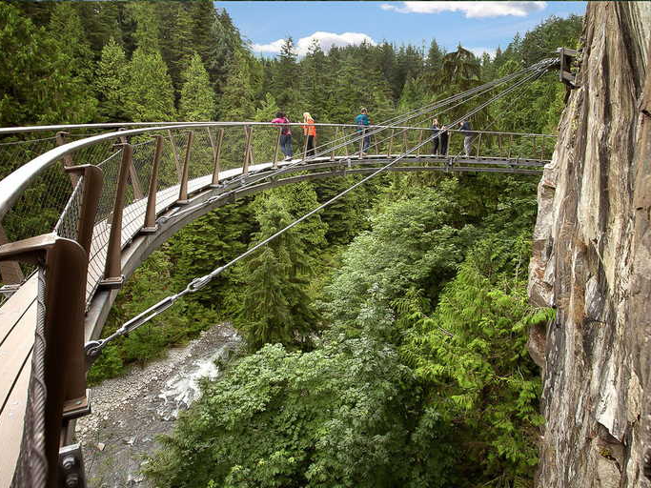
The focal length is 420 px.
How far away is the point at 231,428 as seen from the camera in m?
8.47

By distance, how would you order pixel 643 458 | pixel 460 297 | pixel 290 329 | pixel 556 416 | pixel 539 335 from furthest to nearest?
pixel 290 329 > pixel 460 297 > pixel 539 335 > pixel 556 416 > pixel 643 458

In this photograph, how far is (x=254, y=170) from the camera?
7214 mm

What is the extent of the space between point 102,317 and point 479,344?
6.30 metres

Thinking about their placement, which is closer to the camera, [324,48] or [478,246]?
[478,246]

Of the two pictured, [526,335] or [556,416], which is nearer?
[556,416]

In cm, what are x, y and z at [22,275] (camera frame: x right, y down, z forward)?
(-222, 23, 301)

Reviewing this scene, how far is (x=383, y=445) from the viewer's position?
25.4 feet

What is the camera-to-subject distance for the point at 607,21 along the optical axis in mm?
4580

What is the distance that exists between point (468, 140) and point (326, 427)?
8.72 meters

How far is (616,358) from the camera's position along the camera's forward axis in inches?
152

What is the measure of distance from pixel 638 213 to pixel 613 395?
1.87 m

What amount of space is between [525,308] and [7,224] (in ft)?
25.7

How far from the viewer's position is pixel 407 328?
10.5m

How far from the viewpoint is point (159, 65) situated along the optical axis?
27.0 m

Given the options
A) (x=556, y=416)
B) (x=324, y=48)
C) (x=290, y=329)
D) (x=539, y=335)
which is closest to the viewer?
(x=556, y=416)

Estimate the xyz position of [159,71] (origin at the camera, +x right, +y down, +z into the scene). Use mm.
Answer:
(-10634, -11019, 26512)

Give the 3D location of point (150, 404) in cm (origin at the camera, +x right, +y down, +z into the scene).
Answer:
(-610, 558, 1437)

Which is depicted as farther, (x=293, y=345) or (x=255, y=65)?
(x=255, y=65)

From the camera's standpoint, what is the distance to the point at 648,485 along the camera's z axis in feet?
9.74

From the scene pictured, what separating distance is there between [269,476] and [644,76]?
8.10 meters

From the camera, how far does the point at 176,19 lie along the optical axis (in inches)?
1540

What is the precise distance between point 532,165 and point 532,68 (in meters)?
3.10
